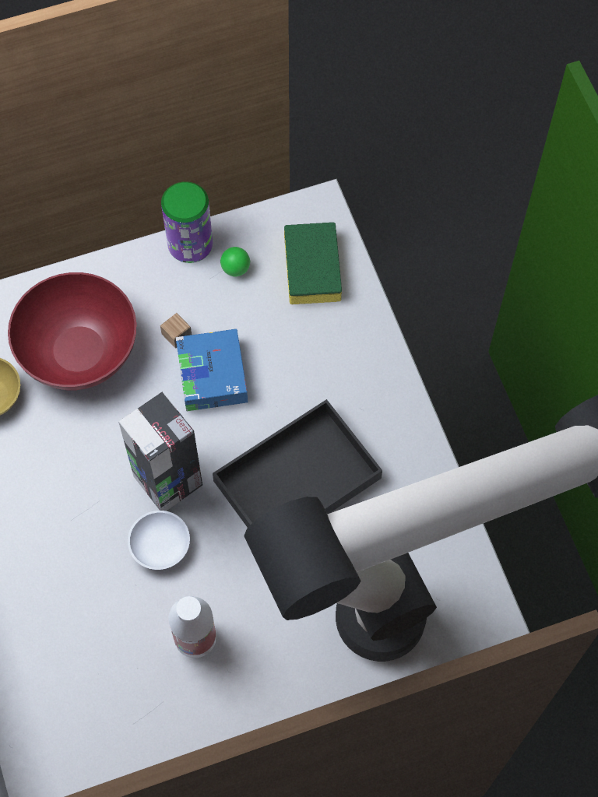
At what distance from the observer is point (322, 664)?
191.0 centimetres

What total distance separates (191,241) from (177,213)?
2.40 inches

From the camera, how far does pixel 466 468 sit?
166.2 centimetres

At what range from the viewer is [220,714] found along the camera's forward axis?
188.3 centimetres

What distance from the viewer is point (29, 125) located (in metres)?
2.25

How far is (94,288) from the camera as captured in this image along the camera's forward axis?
6.839ft

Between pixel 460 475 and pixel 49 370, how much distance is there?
689 millimetres

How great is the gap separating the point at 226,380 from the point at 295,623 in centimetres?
34.8

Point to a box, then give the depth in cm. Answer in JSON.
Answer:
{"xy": [212, 370], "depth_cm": 204.1}

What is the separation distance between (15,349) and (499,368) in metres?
1.26

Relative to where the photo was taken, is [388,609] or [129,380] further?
[129,380]

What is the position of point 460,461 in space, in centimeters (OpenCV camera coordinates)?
(32.2, 12.6, 294.9)

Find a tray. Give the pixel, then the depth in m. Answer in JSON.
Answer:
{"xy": [299, 466], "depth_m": 2.019}

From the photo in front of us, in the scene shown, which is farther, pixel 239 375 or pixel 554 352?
pixel 554 352

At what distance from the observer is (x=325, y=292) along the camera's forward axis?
82.53 inches

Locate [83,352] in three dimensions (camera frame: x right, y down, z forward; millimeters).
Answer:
(-303, -64, 2087)

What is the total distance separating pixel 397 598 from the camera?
1754 millimetres

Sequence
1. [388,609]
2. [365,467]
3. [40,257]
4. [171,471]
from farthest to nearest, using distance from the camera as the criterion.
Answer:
1. [40,257]
2. [365,467]
3. [171,471]
4. [388,609]

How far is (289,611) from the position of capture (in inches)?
59.67
